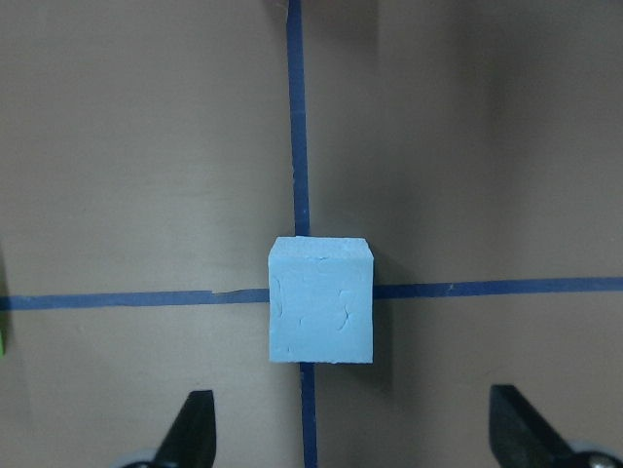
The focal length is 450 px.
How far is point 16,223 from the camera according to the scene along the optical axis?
0.291 m

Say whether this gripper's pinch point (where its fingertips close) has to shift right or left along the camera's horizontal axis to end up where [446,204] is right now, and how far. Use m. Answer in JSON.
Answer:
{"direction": "right", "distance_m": 0.071}

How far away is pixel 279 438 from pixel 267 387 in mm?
40

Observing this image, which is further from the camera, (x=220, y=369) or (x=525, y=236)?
(x=220, y=369)

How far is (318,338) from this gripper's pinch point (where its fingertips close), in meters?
0.096

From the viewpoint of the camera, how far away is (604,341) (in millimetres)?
300

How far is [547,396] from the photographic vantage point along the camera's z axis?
308mm

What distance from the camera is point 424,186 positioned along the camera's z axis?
0.282 metres

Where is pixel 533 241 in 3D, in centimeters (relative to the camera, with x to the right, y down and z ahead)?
(14.0, 0.5, 28.8)

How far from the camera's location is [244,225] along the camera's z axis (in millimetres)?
289

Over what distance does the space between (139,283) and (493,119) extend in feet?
0.812

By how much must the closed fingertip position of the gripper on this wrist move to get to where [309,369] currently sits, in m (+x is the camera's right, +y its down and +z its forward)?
(-0.016, 0.035, 0.150)

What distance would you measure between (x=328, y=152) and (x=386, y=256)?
0.251 ft

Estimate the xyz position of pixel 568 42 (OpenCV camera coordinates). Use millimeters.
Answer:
(149, -113, 265)

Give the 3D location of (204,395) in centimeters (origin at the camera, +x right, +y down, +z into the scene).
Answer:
(-3.4, 5.0, 13.9)

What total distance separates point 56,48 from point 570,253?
1.126ft

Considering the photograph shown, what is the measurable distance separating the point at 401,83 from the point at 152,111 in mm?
153

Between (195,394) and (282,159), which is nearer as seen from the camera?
(195,394)

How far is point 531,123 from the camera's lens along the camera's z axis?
27.4 centimetres

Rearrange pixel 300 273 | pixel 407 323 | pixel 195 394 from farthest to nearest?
pixel 407 323
pixel 300 273
pixel 195 394

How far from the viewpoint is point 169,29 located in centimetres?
26.6

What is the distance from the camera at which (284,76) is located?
0.271m

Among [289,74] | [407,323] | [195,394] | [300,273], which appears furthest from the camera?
[407,323]

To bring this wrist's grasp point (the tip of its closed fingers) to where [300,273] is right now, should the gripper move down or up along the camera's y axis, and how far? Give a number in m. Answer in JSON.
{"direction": "up", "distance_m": 0.036}

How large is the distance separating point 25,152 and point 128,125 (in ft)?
0.226

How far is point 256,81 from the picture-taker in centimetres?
27.1

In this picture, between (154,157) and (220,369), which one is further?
(220,369)
